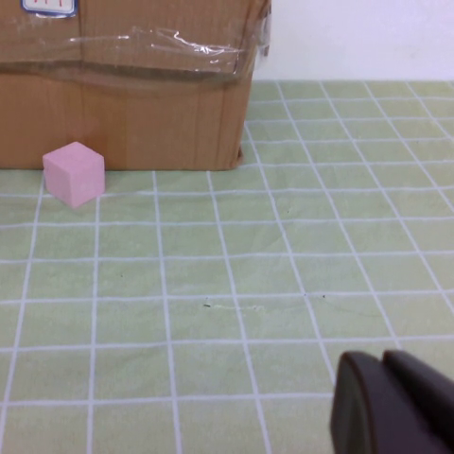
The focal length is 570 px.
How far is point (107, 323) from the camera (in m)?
0.38
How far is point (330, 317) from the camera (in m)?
0.39
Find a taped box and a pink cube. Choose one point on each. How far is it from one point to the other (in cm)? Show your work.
Taped box: at (139, 80), depth ≈ 45.0 cm
Pink cube: at (74, 169), depth ≈ 45.9 cm
Difference across the image ≈ 8.6 cm
Depth difference = 45.9 − 45.0 = 0.9 cm
Distance = √(difference across the image² + depth difference²) = √(8.6² + 0.9²) = 8.6 cm
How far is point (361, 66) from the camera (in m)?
0.65
